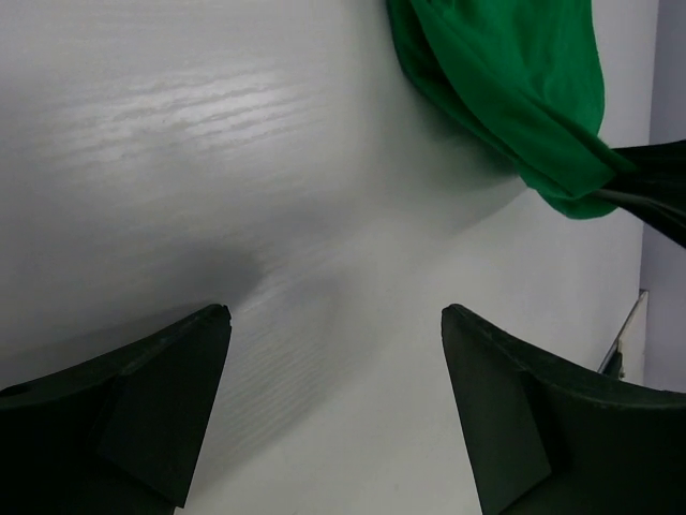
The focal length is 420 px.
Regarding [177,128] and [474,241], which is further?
[474,241]

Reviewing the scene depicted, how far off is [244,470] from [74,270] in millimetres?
101

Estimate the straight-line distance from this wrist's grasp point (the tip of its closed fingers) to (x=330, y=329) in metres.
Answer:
0.04

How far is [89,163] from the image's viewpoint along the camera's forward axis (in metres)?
0.12

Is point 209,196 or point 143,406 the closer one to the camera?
point 143,406

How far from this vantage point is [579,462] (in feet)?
0.20

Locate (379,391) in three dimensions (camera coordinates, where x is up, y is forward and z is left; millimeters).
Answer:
(-68, 224, -18)

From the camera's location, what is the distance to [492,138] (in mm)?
205

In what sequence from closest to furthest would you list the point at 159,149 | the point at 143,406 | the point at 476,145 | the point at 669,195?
the point at 143,406 < the point at 159,149 < the point at 669,195 < the point at 476,145

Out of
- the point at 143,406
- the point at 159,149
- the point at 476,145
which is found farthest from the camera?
the point at 476,145

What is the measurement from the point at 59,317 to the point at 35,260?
0.02 metres

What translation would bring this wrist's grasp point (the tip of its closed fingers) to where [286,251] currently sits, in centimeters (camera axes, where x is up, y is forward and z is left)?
(2.1, 1.8, 1.8)

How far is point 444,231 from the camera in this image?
250 mm

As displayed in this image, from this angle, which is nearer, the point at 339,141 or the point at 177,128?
the point at 177,128

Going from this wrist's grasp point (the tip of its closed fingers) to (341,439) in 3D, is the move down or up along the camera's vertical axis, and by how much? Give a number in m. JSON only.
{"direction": "down", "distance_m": 0.071}

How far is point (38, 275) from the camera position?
0.359 ft

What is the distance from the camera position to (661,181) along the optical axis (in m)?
0.17

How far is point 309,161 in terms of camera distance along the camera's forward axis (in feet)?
0.56

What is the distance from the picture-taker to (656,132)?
67.1 cm

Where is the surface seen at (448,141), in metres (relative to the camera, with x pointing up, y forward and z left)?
(0.071, 0.241, -0.059)

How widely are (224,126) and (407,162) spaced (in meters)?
0.10

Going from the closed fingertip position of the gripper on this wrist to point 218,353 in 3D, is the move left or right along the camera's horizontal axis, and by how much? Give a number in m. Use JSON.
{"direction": "left", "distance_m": 0.039}

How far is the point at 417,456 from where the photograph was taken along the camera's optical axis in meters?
0.26

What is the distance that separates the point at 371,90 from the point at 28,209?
0.463 ft

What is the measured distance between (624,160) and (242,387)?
0.614 feet

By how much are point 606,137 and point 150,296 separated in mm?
520

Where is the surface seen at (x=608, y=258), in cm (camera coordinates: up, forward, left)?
(0.7, 55.6, -35.0)
